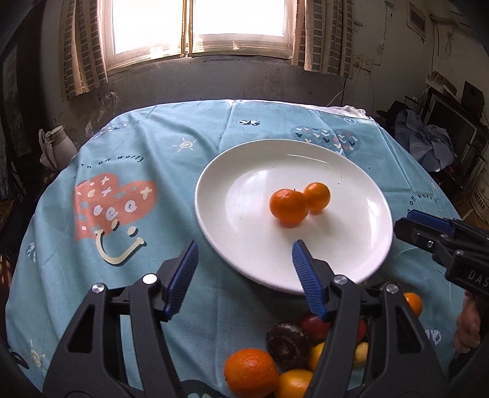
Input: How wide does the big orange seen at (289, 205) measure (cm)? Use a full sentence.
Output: The physical width of the big orange seen at (289, 205) comes out to 4.5 centimetres.
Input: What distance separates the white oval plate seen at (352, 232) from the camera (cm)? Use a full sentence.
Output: From the viewpoint of this photo, the white oval plate seen at (352, 232) is 20.8 centimetres away.
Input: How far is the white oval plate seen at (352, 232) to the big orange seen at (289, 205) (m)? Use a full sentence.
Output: The distance separating the white oval plate seen at (352, 232) and the big orange seen at (289, 205) is roughly 0.097 metres.
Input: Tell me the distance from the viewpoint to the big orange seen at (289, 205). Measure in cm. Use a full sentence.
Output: Seen from the camera, the big orange seen at (289, 205) lies at a depth of 19.8 centimetres.
